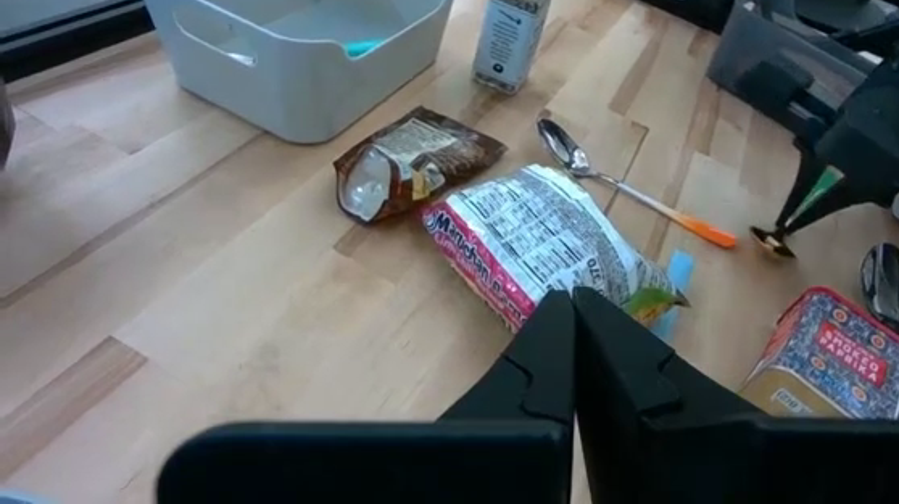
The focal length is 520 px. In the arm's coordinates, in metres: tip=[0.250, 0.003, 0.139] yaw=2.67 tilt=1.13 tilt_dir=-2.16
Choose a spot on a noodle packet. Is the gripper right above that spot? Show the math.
Noodle packet: at (540, 243)
Spot straight below the gripper: below the picture
Error right in the picture ≈ 0.026 m
Error up in the picture ≈ 0.112 m
Picture right, in the arm's axes = (cos(yaw), sin(yaw)) = (cos(2.67), sin(2.67)) = (-0.891, 0.454)
Picture up, in the arm's axes = (-sin(yaw), cos(yaw)) = (-0.454, -0.891)
Move = error right × picture right + error up × picture up = 0.026 × (-0.891, 0.454) + 0.112 × (-0.454, -0.891) = (-0.074, -0.088) m
Target = tip + move = (0.250, 0.003) + (-0.074, -0.088) = (0.176, -0.085) m
Distance to move = √((-0.074)² + (-0.088)²) = 0.115 m
Lined up (within 0.02 m)? 0.115 ≥ 0.02, so no
